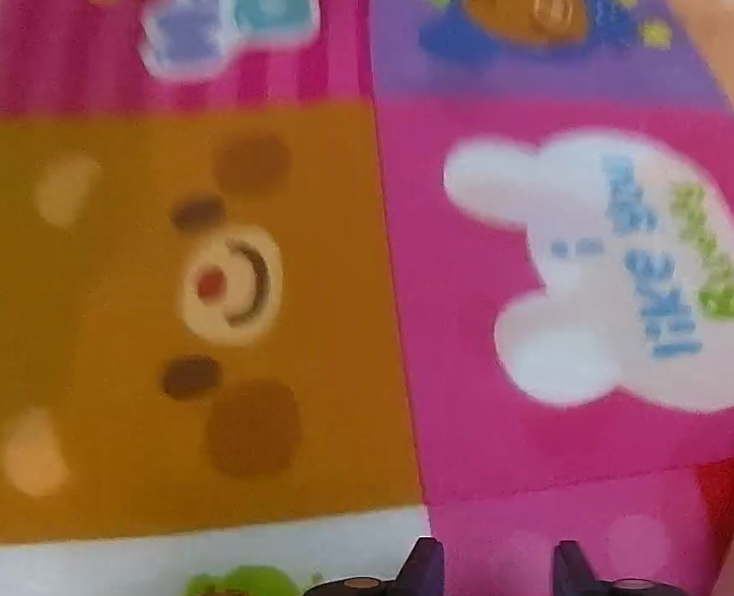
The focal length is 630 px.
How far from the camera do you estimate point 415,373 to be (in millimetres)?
230

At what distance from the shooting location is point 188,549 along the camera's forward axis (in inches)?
7.89

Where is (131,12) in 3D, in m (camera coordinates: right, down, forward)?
(-0.123, -0.145, 0.285)

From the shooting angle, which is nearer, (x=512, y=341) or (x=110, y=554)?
(x=110, y=554)

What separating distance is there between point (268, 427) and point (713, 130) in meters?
0.269

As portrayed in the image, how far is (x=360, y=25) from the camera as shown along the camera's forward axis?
1.081ft

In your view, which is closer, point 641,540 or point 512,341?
point 641,540

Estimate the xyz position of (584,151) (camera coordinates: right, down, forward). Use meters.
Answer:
(0.100, -0.072, 0.288)

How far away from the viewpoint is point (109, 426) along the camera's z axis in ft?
0.734

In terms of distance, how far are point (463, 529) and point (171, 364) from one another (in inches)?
4.88

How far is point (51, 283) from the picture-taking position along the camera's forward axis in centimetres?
25.3

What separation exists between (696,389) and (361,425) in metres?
0.129

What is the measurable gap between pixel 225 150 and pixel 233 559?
0.180 m

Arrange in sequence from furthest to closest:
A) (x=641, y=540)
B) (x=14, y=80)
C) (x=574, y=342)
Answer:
(x=14, y=80) → (x=574, y=342) → (x=641, y=540)

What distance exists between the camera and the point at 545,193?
0.898 feet

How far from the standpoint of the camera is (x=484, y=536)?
0.649 ft

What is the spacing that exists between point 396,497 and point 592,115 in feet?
0.700

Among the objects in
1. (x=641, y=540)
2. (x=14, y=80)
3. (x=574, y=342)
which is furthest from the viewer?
(x=14, y=80)

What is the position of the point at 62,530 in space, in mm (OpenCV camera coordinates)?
(-114, 77, 203)

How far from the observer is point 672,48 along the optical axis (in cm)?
33.8

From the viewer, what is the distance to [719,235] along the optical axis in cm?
26.2

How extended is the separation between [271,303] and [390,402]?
0.062 metres
